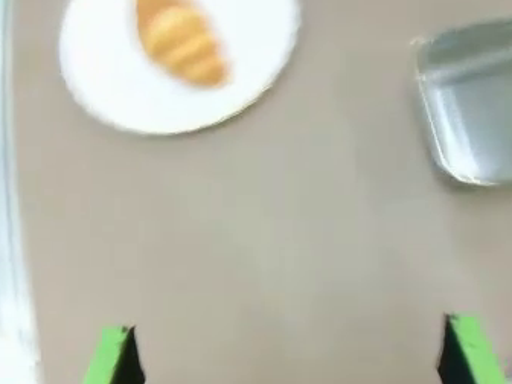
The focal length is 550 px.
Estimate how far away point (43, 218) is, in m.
0.483
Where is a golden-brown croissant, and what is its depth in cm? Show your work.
Position in the image: (177, 37)
Edges: (144, 49), (205, 17)
Apparent span = √((205 - 144)² + (49 - 17)²) = 69 px
Actual span ≈ 6.0 cm
Depth = focal length × actual span / apparent span = 550 × 6.0 / 69 = 47.8 cm
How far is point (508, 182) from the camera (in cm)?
38.1
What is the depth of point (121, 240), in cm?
46.6
